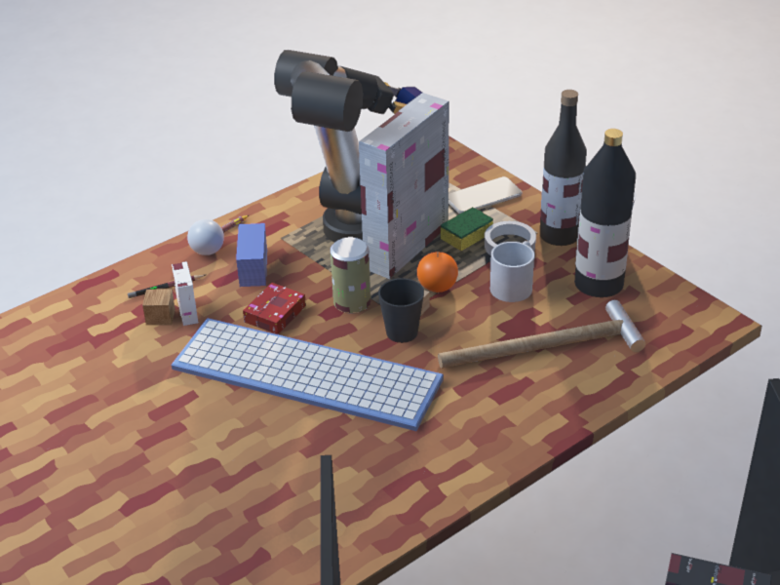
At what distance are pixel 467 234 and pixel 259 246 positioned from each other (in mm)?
383

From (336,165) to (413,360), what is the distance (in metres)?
0.387

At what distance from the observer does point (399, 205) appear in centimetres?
227.7

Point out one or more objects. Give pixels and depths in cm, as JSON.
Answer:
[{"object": "pencil", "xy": [159, 287], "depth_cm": 232.7}, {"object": "box", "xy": [274, 308], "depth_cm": 224.0}]

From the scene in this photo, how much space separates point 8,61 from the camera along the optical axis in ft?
14.666

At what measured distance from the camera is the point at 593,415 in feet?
6.739

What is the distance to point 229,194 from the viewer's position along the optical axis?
379.5 centimetres

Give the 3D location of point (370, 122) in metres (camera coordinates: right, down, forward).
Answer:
(-0.063, -0.538, 4.100)

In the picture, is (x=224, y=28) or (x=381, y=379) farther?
(x=224, y=28)

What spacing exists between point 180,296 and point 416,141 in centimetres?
48.7

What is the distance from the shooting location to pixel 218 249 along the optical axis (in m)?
2.399

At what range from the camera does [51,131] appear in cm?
410.0

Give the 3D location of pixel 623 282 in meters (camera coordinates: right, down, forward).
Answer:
(0.414, -0.018, 2.299)

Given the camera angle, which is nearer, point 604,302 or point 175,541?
point 175,541

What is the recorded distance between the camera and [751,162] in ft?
12.695

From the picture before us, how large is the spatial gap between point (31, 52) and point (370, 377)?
9.428 feet

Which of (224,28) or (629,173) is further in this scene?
(224,28)

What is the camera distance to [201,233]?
2369 mm
